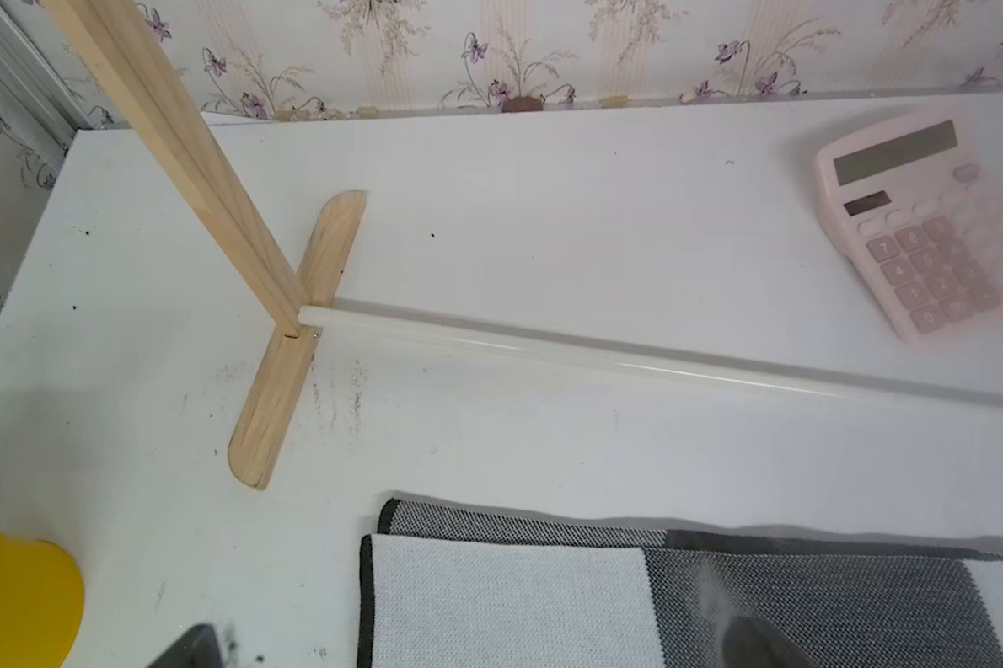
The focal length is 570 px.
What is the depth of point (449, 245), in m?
0.45
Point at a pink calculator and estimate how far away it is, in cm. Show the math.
Location: (930, 235)
Opposite edges: (869, 127), (979, 323)
Span in pixels = sqrt((979 - 869)**2 + (323 - 127)**2) = 225 px
True span ~ 14.6 cm
Depth = focal length * true span / span in pixels = 570 * 14.6 / 225 = 37.0 cm
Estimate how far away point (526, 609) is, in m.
0.32
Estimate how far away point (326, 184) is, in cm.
48.5
